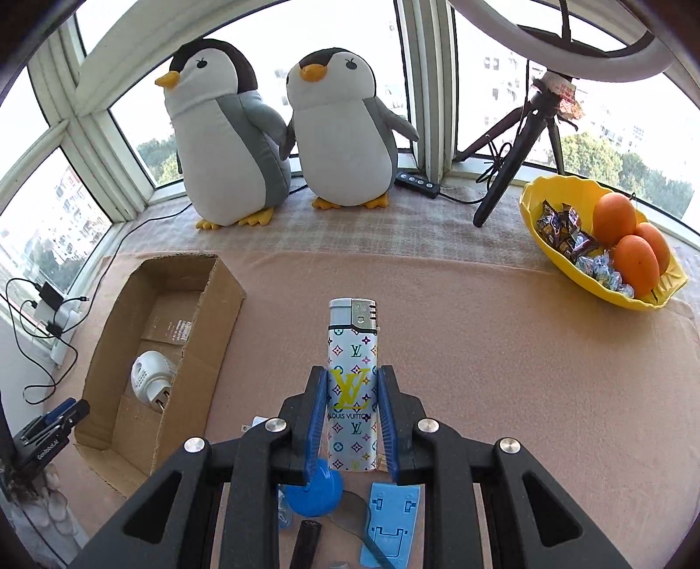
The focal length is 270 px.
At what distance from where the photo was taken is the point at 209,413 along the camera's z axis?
0.22 metres

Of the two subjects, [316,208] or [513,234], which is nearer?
[513,234]

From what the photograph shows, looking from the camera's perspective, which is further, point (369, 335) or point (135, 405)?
point (135, 405)

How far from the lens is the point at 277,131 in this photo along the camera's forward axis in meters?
0.28

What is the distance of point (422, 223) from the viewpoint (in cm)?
31.1

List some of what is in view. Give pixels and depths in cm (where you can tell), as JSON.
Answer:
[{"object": "lighter", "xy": [353, 385], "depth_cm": 11.1}, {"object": "dark cylinder", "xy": [305, 542]}, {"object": "round blue cap", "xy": [316, 487], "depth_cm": 15.8}, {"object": "cardboard box", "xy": [218, 350], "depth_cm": 24.2}, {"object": "peach-coloured blanket", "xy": [504, 350], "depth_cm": 21.1}]

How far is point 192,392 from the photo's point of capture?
7.86 inches

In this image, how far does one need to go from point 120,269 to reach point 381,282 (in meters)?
0.53

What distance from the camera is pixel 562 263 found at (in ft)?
0.65

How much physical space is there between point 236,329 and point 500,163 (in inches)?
14.39

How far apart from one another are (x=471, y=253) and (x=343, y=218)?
16.6 centimetres

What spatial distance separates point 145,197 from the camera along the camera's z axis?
50.5 cm

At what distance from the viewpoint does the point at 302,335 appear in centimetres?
25.5

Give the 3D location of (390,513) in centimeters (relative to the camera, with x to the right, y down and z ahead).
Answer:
(2.8, 15.4, 15.4)

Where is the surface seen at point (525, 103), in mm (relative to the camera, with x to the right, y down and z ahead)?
(191, -220, 187)

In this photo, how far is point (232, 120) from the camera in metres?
0.25

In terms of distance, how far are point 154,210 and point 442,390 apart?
70.0 cm

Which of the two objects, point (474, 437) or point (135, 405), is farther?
point (135, 405)
